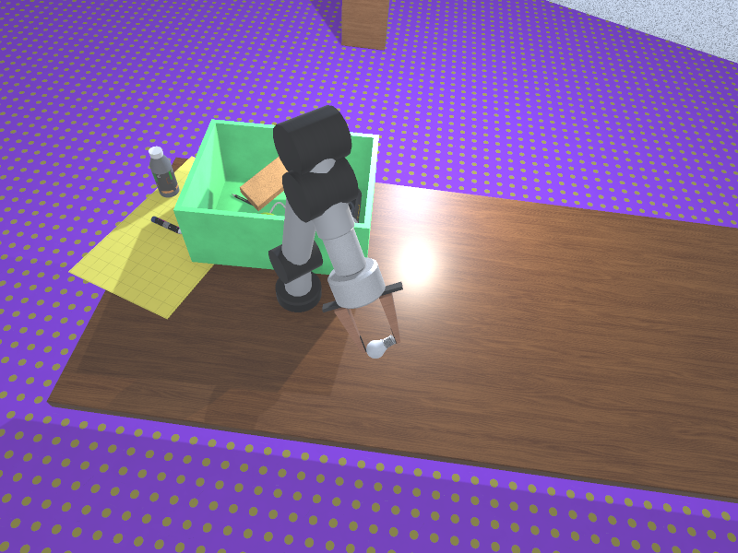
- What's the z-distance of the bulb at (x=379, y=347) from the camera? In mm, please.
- 854 mm.
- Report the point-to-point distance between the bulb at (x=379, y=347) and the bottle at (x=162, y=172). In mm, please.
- About 732 mm apart.
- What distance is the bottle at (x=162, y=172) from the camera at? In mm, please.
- The bottle at (x=162, y=172) sits about 1227 mm away.
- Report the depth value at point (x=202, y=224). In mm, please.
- That's 1067 mm.
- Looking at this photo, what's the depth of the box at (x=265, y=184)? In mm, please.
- Looks like 1135 mm.
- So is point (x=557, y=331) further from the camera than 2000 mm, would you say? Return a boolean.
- false
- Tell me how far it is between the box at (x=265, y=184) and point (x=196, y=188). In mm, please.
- It comes to 150 mm.
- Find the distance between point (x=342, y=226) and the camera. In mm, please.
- It's 741 mm away.
